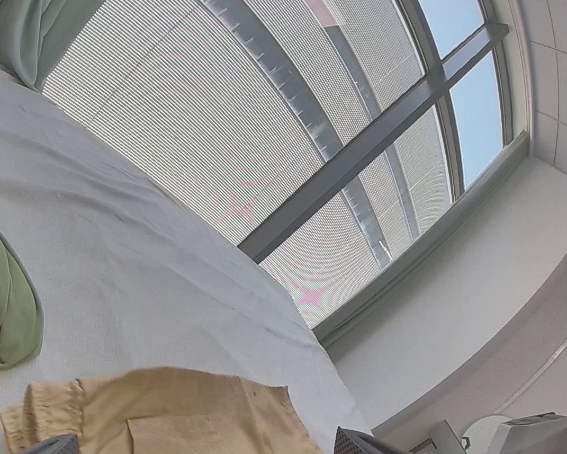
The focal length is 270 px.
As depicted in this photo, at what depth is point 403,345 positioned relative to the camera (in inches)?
74.50

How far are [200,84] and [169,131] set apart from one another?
22.9cm

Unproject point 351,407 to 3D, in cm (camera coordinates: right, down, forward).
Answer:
(30.6, 67.2, 93.8)

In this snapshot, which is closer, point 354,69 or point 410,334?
point 354,69

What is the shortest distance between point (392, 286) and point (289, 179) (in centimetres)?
117.2

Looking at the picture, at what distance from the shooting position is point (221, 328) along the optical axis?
1.606ft

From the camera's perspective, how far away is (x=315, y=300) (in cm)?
197.5

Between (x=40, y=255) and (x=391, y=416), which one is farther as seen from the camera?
(x=391, y=416)

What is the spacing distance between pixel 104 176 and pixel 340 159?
4.246 feet

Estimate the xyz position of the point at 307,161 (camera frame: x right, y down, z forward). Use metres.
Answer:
(0.139, -0.358, 1.577)

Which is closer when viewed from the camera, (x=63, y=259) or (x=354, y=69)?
(x=63, y=259)

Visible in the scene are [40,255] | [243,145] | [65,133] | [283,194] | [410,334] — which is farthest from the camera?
[410,334]

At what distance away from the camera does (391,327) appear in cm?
199.8

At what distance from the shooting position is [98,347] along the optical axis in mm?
207

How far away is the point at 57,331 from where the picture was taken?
179 millimetres

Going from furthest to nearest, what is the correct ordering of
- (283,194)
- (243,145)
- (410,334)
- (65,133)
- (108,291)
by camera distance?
1. (410,334)
2. (283,194)
3. (243,145)
4. (65,133)
5. (108,291)

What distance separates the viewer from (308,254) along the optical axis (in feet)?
5.72

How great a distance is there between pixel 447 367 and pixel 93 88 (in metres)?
2.48

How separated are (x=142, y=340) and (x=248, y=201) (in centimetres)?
125.2

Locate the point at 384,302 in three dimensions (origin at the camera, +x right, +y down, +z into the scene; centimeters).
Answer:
(79.6, 54.1, 209.8)

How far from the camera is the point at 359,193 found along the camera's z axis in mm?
1710

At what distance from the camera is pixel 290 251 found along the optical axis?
5.490 ft

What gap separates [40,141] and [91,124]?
58.5 centimetres
